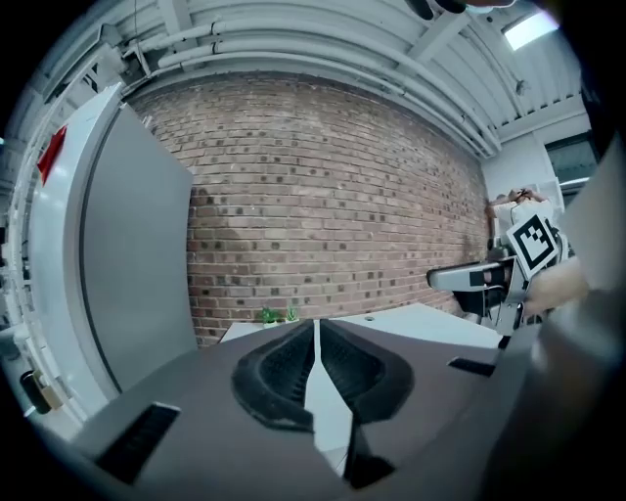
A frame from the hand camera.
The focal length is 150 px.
Question: Point (x=208, y=267) — depth in inches?
Answer: Around 25.3 inches

Question: I'm trying to tell which is farther from the camera, point (x=421, y=270) or point (x=296, y=281).
Answer: Point (x=421, y=270)

Question: Estimate the depth separation of point (x=349, y=279) relative to point (x=254, y=279). [inches]
Answer: Around 4.3 inches

Question: What's the depth of point (x=309, y=278) in this frame in inches?
Answer: Around 29.6 inches

